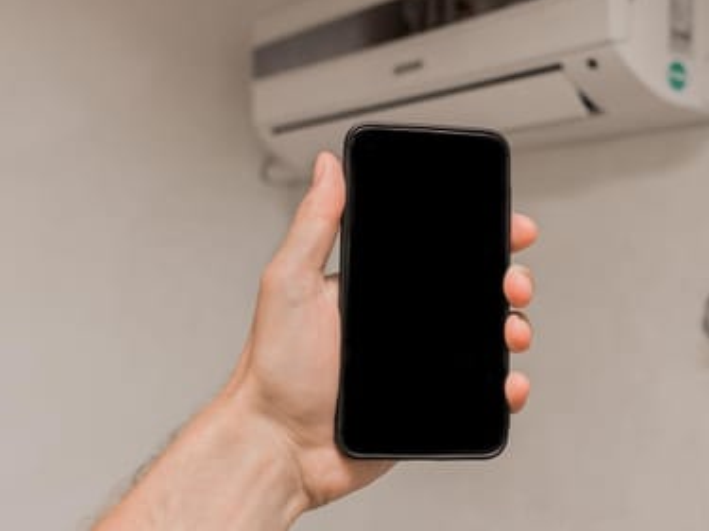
[request] Determine the distance from the air conditioner front panel seen at 441,59 to the white air conditioner seen at 520,29. Tell me briefly.
[reply] Around 16 centimeters.
[request] Please estimate how far the surface at 282,299 lies from the surface at 611,352. Tell me briefly.
[reply] I get 89 centimeters.
[request] Compute the norm of the vector from the surface at 38,10 to the surface at 21,210. Tell me briefly.
[reply] Estimated: 30 centimeters.
[request] Estimate depth: the surface at 611,352. Tell me briefly.
[reply] The surface at 611,352 sits about 226 centimeters away.
[request] Determine whether the air conditioner front panel seen at 441,59 is positioned at a distance of less than 310 centimeters from the camera.
[reply] Yes
[request] Between the white air conditioner seen at 520,29 and the surface at 282,299, what's closest to the camera? Tell me briefly.
[reply] That's the surface at 282,299.
[request] What distance separates the surface at 38,10 from the camera? Tell me briefly.
[reply] Roughly 260 centimeters.
[request] How far is the surface at 21,210 from me, looking through this camera? Tell me briefly.
[reply] Its depth is about 255 centimeters.
